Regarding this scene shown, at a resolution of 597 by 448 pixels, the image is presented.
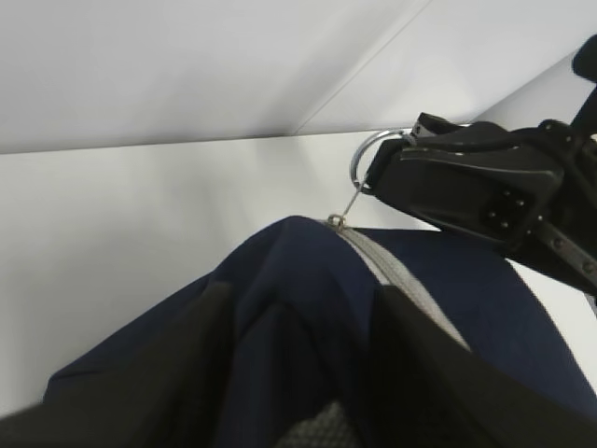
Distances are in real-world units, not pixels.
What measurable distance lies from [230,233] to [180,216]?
4.3cm

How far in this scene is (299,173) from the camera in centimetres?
46.5

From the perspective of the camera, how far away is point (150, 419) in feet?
0.193

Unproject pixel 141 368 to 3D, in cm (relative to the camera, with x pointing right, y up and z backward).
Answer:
(-2.6, -2.6, -7.5)

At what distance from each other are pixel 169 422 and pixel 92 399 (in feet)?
0.037

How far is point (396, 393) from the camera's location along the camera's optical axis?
0.315ft

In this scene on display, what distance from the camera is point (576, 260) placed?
194 mm

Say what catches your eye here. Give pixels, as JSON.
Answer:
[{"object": "ring", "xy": [368, 160]}]

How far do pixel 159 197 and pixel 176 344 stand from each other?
0.305 metres

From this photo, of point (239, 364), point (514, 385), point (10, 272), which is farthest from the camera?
point (10, 272)

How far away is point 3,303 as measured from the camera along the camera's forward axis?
271 mm

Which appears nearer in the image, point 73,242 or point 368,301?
point 368,301

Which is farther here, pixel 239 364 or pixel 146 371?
pixel 239 364

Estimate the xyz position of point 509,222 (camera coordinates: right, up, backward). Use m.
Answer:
(0.091, -0.006, -0.198)

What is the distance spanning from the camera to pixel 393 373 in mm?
98

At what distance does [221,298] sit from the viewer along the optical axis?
4.10 inches

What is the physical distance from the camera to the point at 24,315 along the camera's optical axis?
0.904 feet

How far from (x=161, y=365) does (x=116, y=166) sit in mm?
321
